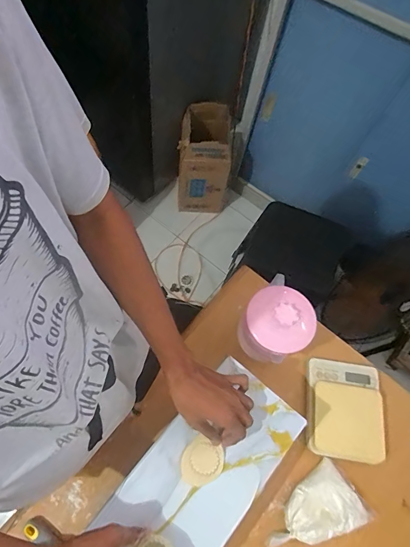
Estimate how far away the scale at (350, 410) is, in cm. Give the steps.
Endpoints: (345, 362), (345, 460)
Real size ≈ 18.9 cm
Size in the image = 460 - 362 = 98 px
Focal length ≈ 360 px
Depth = focal length · real size / size in the image = 360 · 18.9 / 98 = 69.4 cm
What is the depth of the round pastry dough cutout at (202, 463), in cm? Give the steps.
Endpoints: (198, 433), (198, 487)
Real size ≈ 8.2 cm
Size in the image = 487 - 433 = 54 px
Depth = focal length · real size / size in the image = 360 · 8.2 / 54 = 54.7 cm
